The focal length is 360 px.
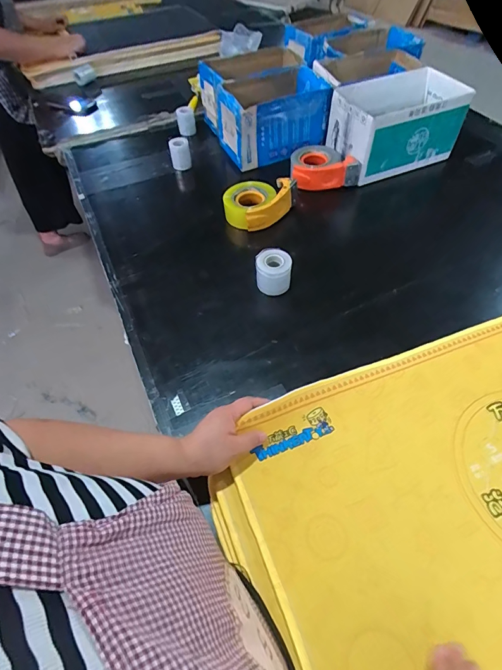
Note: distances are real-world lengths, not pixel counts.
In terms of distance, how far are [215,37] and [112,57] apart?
1.468 feet

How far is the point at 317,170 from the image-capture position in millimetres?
900

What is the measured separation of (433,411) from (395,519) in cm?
17.2

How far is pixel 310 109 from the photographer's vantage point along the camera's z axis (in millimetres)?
952

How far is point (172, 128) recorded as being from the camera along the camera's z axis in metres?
1.12

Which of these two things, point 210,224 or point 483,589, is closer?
point 483,589

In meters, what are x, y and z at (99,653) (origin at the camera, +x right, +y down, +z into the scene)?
(-0.072, 0.152, 0.173)

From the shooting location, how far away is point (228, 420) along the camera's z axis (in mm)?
469

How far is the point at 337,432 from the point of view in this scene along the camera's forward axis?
0.53 metres

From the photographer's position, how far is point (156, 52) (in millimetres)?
1406

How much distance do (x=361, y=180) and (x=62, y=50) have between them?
3.696 ft

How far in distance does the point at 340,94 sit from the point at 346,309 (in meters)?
0.58

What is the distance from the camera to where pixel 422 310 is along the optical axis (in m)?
0.69

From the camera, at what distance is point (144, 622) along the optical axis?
7.79 inches

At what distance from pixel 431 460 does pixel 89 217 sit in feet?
2.85

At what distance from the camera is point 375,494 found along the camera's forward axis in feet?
1.58

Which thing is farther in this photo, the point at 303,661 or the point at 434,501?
the point at 434,501

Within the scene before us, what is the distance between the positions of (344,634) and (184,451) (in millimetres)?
264

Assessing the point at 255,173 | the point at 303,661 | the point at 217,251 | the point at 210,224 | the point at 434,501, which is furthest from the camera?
the point at 255,173

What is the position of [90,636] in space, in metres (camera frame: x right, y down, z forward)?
(-0.078, 0.146, 0.176)

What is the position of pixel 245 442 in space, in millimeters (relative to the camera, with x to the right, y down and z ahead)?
(-7, 141, 475)

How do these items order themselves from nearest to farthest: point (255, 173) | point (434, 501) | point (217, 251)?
point (434, 501)
point (217, 251)
point (255, 173)

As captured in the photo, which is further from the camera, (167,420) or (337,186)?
(337,186)
